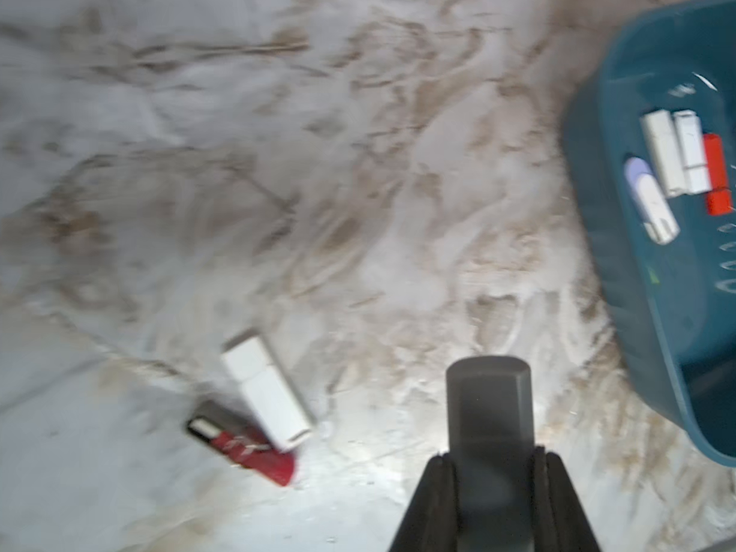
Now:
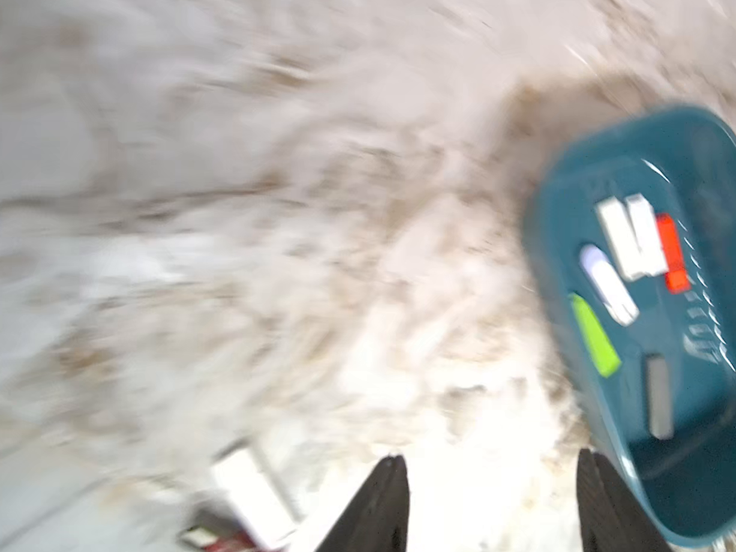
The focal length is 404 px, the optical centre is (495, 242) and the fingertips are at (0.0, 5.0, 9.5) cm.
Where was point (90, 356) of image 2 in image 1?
[82, 220]
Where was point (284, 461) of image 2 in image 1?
[298, 357]
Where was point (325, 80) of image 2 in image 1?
out of view
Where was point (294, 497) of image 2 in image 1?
[309, 396]
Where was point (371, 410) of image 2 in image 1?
[394, 311]
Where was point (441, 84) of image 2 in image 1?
out of view
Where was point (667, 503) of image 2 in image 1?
[707, 425]
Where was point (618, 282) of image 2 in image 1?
[661, 199]
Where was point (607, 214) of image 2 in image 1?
[654, 127]
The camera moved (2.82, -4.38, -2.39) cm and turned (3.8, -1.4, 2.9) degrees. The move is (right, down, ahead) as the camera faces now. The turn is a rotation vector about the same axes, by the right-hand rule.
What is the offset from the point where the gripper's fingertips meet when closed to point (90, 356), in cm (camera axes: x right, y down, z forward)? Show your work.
Match in image 1: (82, 220)
Lens distortion: small, but non-square pixels can throw off triangulation
Estimated depth ≈ 21.2 cm
Right of the camera ≈ -21.3 cm
Down from the camera ≈ 5.6 cm
From the fingertips = (right, down, depth) − fingertips = (-21.3, 5.6, 21.2) − (0.0, 5.0, 9.5) = (-21.3, 0.6, 11.7) cm
Between the fingers? no
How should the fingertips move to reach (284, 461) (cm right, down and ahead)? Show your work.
Match in image 1: (298, 357)
Lens distortion: small, but non-square pixels can throw off triangulation
Estimated depth ≈ 23.4 cm
Right of the camera ≈ -12.3 cm
Down from the camera ≈ 11.8 cm
From the fingertips = (right, down, depth) − fingertips = (-12.3, 11.8, 23.4) − (0.0, 5.0, 9.5) = (-12.3, 6.8, 13.9) cm
Between the fingers? no
